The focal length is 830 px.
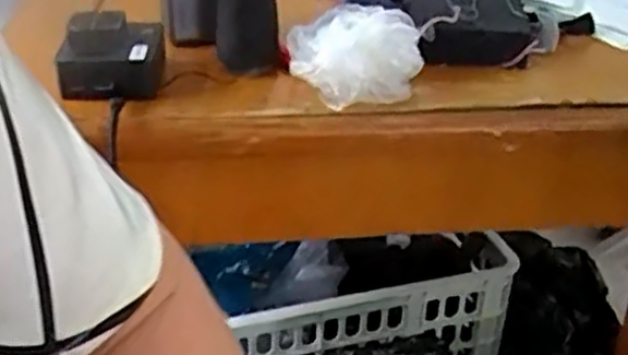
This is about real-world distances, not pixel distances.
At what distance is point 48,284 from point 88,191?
0.127ft

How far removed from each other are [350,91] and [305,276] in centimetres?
41.3

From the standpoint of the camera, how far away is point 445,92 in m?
0.622

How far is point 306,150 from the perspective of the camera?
0.604 m

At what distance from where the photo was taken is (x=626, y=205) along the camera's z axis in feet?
2.224

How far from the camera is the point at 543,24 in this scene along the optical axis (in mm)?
713

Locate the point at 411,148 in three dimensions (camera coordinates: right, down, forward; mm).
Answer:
(73, -22, 620)

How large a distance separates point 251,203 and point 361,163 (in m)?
0.089

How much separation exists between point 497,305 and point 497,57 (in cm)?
41.0

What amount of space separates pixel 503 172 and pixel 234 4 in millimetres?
244

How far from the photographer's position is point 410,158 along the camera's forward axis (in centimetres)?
62.9

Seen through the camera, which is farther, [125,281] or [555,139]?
[555,139]

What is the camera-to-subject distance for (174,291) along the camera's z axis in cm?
36.2

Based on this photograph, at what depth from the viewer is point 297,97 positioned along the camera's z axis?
62.2 cm

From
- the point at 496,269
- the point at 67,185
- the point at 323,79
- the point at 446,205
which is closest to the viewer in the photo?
the point at 67,185

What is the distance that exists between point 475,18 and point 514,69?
2.08 inches

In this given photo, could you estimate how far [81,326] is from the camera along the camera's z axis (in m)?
0.326

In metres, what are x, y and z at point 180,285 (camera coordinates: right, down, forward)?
(-0.058, 0.047, 0.365)

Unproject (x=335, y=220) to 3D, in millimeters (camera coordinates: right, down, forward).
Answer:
(17, 33, 653)

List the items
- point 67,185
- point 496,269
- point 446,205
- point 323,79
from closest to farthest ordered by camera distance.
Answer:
1. point 67,185
2. point 323,79
3. point 446,205
4. point 496,269

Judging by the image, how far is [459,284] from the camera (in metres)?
0.954

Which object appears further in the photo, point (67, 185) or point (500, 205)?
point (500, 205)
